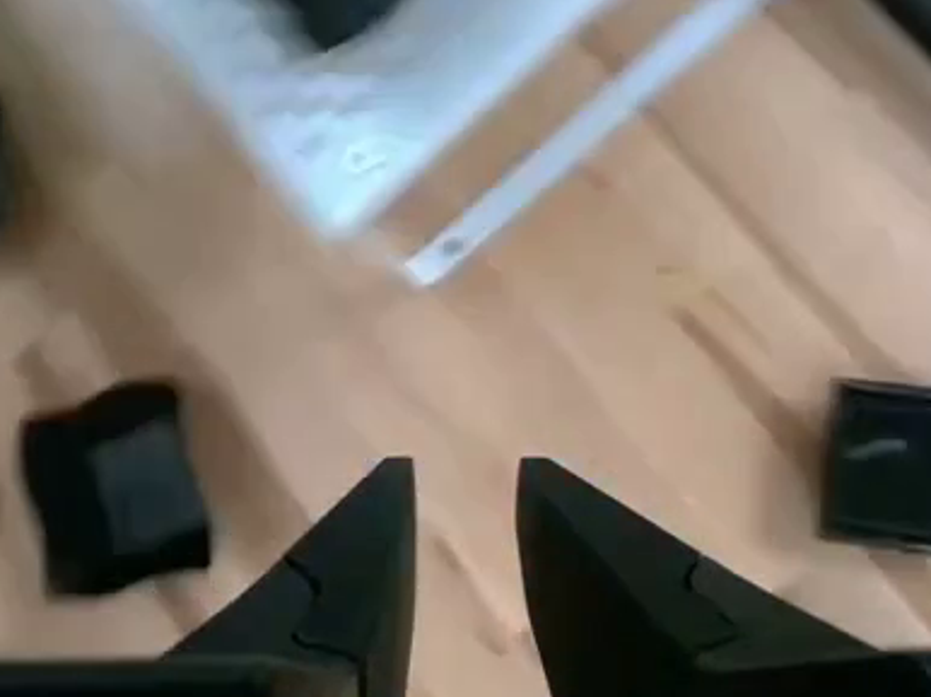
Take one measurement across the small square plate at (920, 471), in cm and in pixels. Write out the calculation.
Actual size ≈ 6.1 cm
Edges: (907, 548), (927, 387)
Size in the image = √((927 - 907)² + (548 - 387)²) = 162 px
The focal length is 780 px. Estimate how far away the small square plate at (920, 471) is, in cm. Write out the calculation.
Distance = focal length × actual size / size in the image = 780 × 6.1 / 162 = 29.4 cm
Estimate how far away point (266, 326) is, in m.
0.37
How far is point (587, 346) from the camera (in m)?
0.33
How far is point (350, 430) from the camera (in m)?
0.36
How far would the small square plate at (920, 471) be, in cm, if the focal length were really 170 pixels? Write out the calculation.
Distance = focal length × actual size / size in the image = 170 × 6.1 / 162 = 6.4 cm
